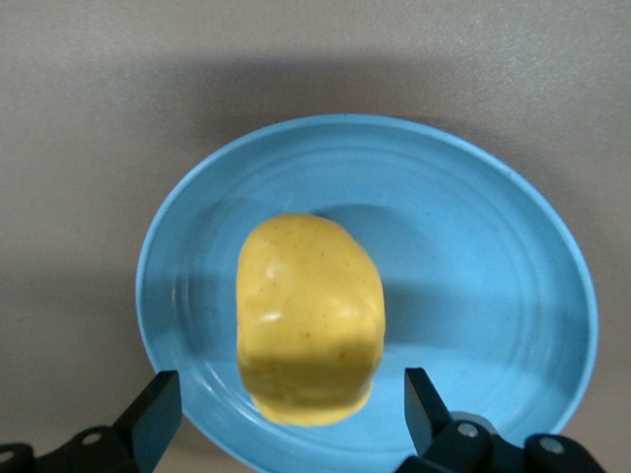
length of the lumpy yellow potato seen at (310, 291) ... 9 centimetres
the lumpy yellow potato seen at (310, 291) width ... 6 centimetres
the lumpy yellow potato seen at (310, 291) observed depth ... 14 centimetres
